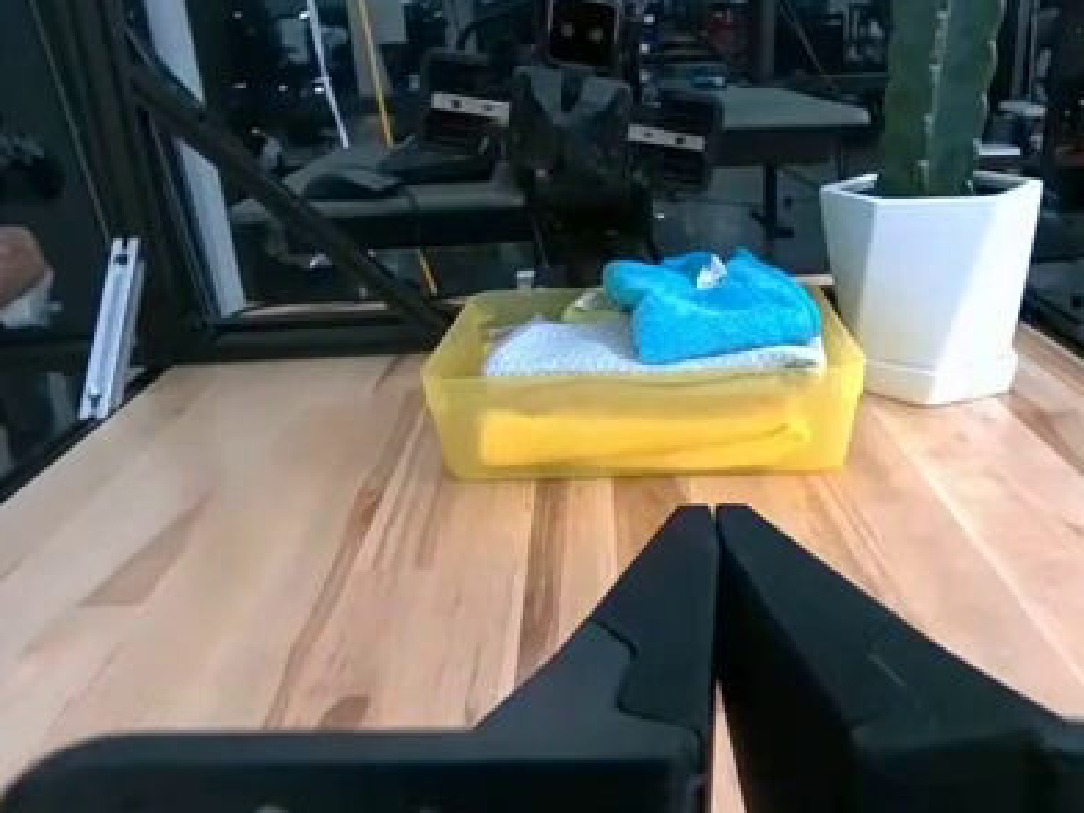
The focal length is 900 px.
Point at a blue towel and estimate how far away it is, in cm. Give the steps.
Pixel: (750, 313)
Opposite edges: (631, 313), (807, 293)
Size in the image = √((807 - 631)² + (313 - 293)²) = 177 px
Physical size ≈ 10.6 cm
Distance = focal length × physical size / size in the image = 900 × 10.6 / 177 = 53.9 cm
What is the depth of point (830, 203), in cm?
63.1
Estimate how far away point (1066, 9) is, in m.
2.209
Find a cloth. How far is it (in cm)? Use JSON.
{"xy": [548, 347], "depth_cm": 54.7}
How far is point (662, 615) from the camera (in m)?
0.075
